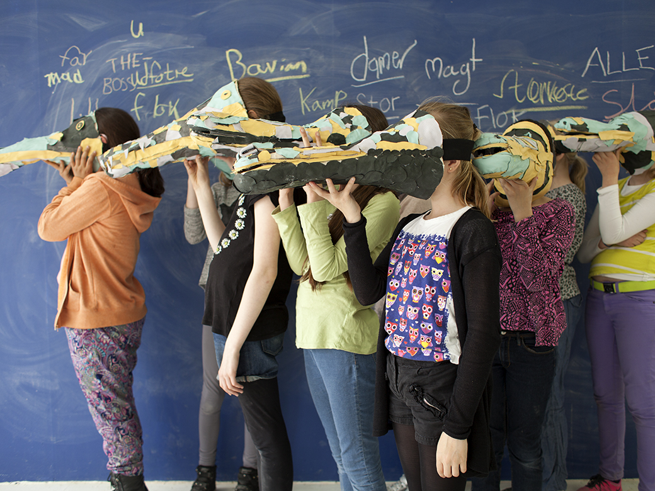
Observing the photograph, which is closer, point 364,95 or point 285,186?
point 285,186

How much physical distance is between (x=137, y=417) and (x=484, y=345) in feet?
4.55

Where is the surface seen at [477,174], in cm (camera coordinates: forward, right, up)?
(110, 37, 17)

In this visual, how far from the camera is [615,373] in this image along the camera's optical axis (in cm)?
172

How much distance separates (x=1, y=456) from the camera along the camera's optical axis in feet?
6.92

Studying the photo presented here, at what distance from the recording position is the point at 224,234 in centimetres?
142

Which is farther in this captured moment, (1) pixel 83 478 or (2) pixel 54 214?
(1) pixel 83 478

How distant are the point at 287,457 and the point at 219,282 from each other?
1.88ft

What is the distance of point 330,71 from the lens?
6.45 ft

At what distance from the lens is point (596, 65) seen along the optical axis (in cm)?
189

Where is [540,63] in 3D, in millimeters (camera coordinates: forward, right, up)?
(1903, 899, 769)

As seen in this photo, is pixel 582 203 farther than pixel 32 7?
No

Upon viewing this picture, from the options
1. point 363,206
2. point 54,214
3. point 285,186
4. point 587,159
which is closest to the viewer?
point 285,186

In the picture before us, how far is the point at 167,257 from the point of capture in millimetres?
2060

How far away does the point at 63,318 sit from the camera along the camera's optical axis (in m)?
1.64

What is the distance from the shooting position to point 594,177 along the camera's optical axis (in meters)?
1.91

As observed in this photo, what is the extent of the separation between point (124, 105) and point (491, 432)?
196 centimetres

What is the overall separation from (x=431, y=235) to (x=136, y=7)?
1758 millimetres

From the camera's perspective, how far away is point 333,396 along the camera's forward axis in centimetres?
124

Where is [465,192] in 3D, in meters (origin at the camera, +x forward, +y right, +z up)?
(1.08, 0.33, 0.12)

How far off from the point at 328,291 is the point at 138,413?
133 cm

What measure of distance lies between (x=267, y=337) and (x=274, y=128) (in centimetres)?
63

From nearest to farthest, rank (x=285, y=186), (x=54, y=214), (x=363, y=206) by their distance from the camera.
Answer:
(x=285, y=186) < (x=363, y=206) < (x=54, y=214)
